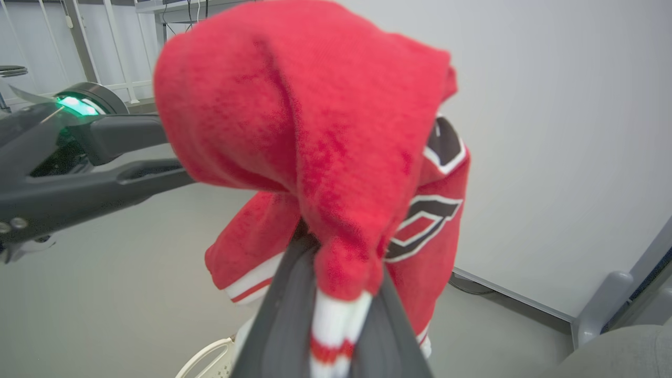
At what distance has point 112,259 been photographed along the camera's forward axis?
809mm

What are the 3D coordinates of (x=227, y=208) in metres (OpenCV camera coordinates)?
(-0.431, 0.083, 1.050)

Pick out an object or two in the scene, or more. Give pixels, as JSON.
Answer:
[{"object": "red garment", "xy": [315, 105]}, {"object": "emblem", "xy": [420, 220]}]

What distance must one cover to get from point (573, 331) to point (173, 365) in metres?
0.913

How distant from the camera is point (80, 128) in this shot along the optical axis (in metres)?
0.126

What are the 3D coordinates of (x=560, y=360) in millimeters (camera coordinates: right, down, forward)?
(532, 401, 562)

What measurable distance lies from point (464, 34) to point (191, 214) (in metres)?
1.053

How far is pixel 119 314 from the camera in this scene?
0.643 metres

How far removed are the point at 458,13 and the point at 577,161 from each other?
1.192 feet

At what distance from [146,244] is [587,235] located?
48.04 inches

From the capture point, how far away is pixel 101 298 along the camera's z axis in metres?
0.682

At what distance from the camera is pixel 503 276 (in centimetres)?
64.1

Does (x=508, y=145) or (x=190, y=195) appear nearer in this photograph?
(x=508, y=145)

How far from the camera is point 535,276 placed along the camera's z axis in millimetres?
594

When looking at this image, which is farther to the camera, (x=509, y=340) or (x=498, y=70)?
(x=509, y=340)

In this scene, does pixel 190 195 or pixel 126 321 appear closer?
pixel 126 321

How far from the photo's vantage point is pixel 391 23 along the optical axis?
1.860 feet

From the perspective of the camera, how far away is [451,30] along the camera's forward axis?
50.6cm
